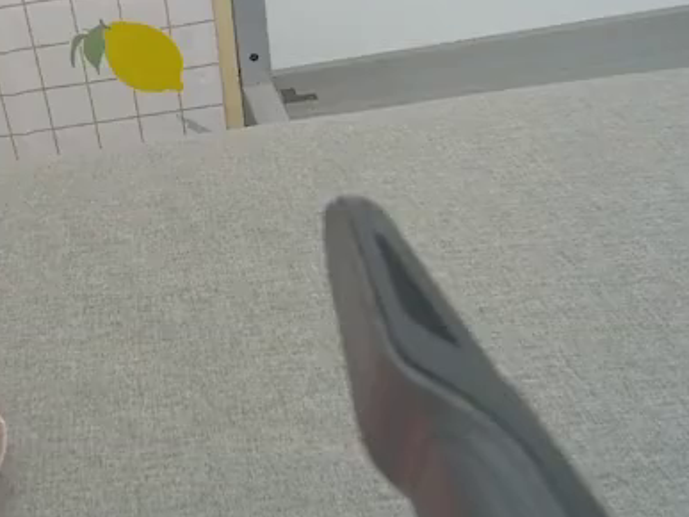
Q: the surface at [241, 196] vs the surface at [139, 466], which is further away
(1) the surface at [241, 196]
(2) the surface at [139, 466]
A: 1
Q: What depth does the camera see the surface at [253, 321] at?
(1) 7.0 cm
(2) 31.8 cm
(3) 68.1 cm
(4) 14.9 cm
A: 2
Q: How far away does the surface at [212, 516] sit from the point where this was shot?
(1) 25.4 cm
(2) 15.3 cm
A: 1
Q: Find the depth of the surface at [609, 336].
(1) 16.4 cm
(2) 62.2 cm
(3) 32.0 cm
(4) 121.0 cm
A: 3
